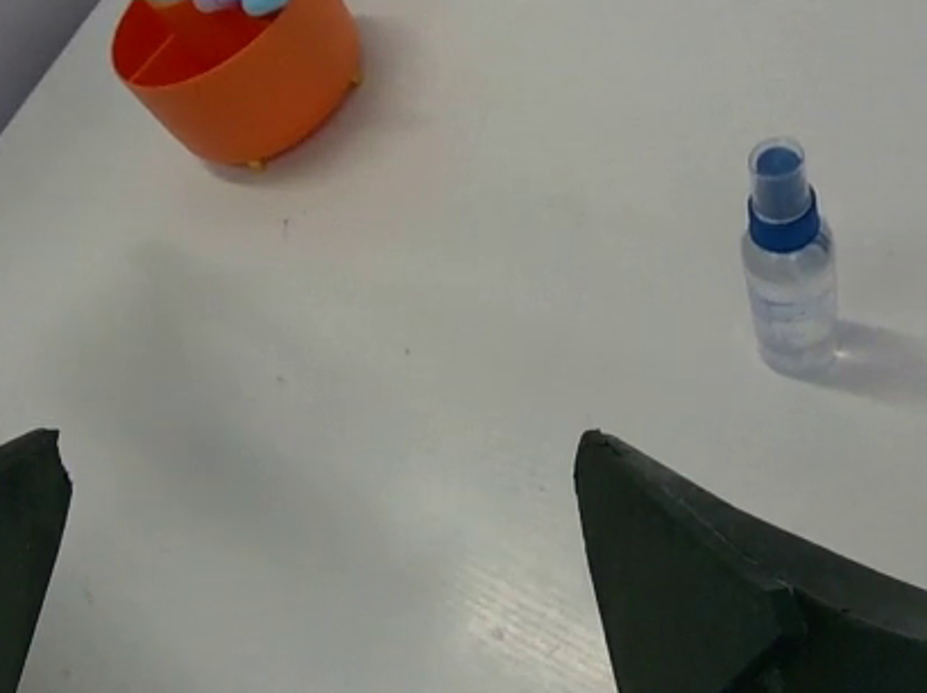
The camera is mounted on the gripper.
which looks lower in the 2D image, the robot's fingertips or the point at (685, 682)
the point at (685, 682)
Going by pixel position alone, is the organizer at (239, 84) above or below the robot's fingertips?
above
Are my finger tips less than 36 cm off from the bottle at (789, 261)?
yes
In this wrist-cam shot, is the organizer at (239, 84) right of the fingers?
no
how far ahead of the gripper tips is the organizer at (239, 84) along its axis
373 mm
